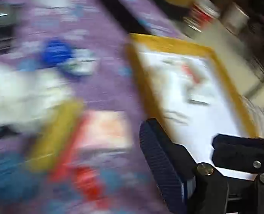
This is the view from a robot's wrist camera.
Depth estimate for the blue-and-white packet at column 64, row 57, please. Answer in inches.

12.7 inches

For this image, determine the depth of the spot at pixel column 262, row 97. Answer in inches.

104.0 inches

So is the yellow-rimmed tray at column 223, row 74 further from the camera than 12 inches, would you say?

Yes

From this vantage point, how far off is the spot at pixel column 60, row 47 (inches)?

12.9 inches

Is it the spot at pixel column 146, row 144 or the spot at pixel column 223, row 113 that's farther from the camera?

The spot at pixel column 223, row 113

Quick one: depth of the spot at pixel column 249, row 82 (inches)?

105.1 inches

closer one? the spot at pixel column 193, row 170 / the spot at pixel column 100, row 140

The spot at pixel column 193, row 170

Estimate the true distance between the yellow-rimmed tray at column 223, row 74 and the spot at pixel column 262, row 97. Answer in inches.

101.4 inches

